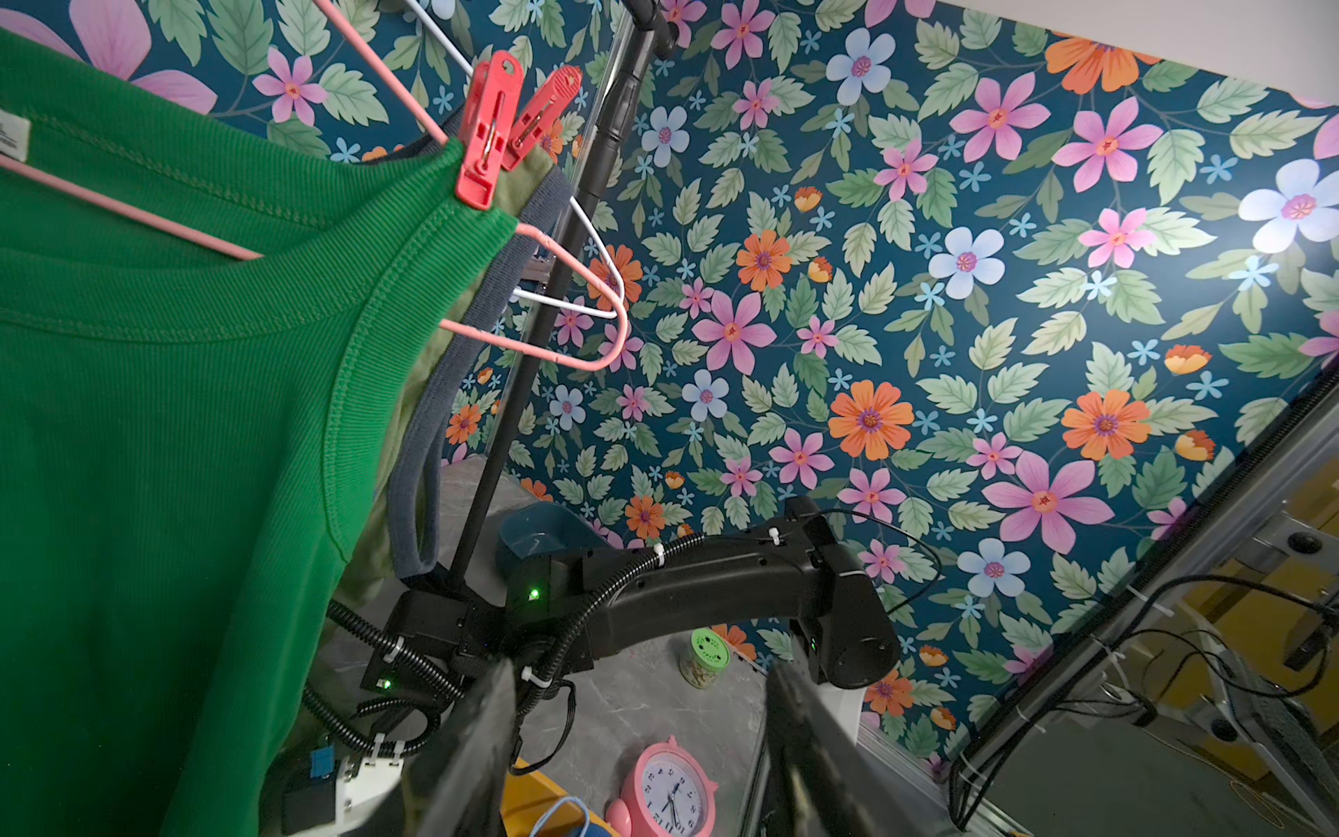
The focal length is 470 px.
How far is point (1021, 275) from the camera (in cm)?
62.5
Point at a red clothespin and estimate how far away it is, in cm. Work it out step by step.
Pixel: (495, 88)
Edge pixels: (465, 202), (505, 51)
Apparent size = √((505 − 465)² + (202 − 51)²) = 156 px
Real size ≈ 5.7 cm
Depth = focal length × real size ÷ apparent size = 470 × 5.7 ÷ 156 = 17.2 cm
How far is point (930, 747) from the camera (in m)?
0.795
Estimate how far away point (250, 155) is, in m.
0.172
